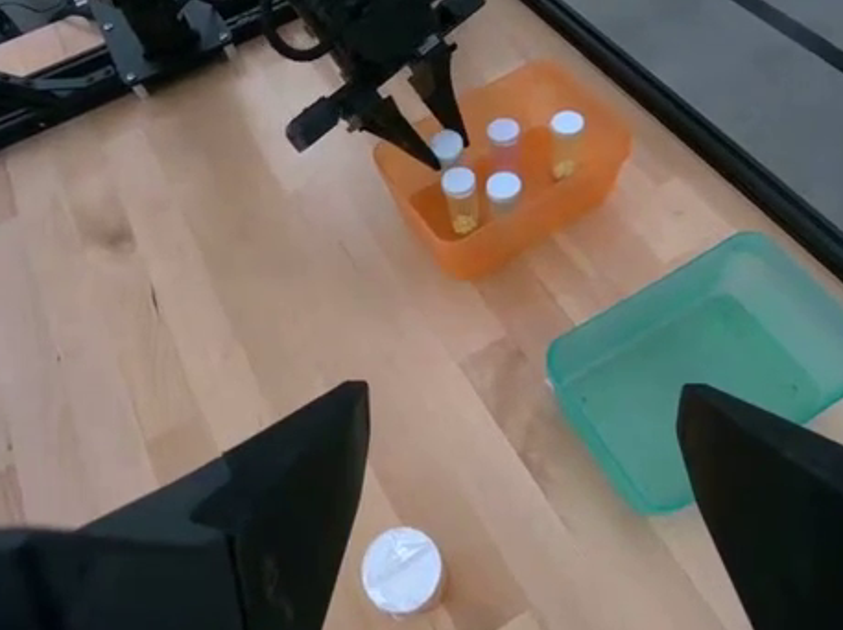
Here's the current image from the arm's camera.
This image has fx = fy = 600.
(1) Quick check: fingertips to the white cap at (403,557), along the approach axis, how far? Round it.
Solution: 17 cm or so.
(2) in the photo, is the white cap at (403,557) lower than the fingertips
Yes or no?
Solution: Yes.
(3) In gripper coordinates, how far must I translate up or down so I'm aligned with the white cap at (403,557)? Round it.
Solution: Go 19 cm down.
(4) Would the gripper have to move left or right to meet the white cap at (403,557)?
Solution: Hmm, left.
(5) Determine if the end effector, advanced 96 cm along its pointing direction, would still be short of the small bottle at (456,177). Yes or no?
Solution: No.
